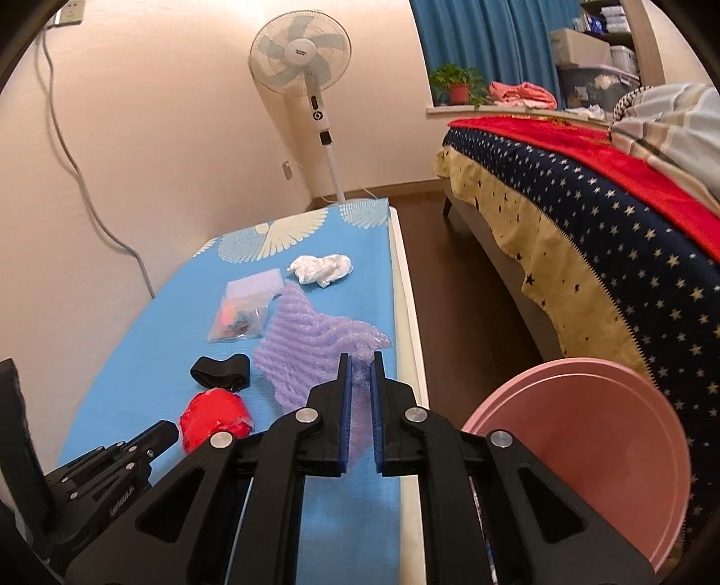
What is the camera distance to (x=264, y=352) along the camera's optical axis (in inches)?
7.97

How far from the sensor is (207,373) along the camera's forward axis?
0.240 metres

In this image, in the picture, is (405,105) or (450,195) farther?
(405,105)

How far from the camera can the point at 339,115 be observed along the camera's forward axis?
1.240m

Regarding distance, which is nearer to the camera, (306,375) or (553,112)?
(306,375)

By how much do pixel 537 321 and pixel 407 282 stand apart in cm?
27.9

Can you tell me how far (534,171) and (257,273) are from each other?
0.467 m

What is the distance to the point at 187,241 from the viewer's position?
21.69 inches

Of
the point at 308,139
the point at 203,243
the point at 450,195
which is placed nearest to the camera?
the point at 203,243

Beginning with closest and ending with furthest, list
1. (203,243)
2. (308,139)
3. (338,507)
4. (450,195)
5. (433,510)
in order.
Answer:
(433,510), (338,507), (203,243), (450,195), (308,139)

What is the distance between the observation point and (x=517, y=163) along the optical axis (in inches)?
15.70

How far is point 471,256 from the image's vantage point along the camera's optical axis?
0.987 m

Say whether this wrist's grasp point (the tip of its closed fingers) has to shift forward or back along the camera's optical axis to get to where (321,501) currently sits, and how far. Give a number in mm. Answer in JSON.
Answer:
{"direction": "forward", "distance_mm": 22}

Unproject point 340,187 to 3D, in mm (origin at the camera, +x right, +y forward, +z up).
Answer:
(-97, 1323, 544)

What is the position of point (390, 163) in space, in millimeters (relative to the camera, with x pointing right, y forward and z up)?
(171, 1410, 737)

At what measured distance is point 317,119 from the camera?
3.559ft

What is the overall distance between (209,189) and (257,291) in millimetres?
492

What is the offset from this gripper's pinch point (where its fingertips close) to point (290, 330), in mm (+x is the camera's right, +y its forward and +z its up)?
(-47, 52, 13)

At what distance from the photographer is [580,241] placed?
0.861ft

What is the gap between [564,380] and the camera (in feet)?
0.642

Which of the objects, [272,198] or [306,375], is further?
[272,198]

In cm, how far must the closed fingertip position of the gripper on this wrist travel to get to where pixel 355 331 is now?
2.3

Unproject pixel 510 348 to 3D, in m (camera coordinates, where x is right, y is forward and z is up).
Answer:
(0.395, 0.638, -0.137)

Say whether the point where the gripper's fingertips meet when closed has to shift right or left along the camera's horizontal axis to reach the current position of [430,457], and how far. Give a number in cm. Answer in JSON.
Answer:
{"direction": "right", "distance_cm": 1.7}

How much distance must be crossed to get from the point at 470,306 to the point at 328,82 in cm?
110.5

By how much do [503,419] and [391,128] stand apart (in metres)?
1.482

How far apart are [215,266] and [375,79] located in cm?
128.4
